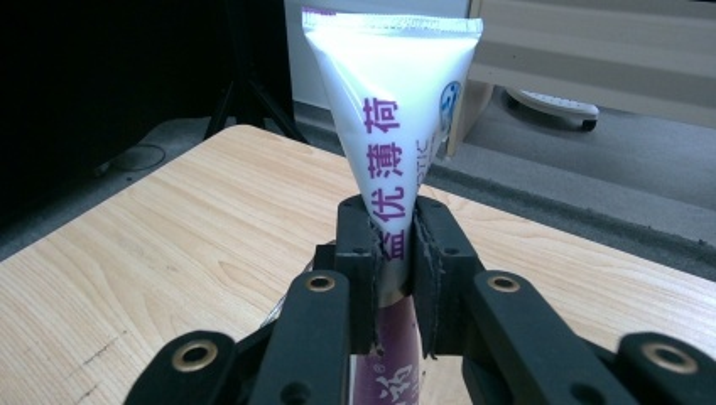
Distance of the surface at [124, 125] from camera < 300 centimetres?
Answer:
Yes.
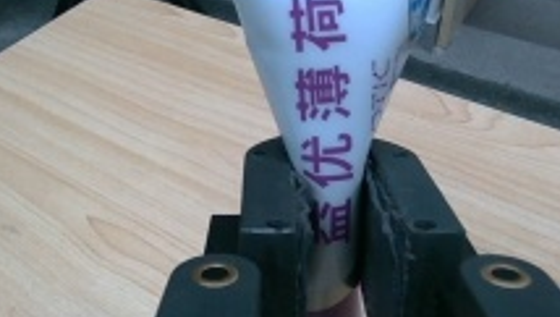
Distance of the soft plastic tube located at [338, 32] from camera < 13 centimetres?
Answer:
Yes.
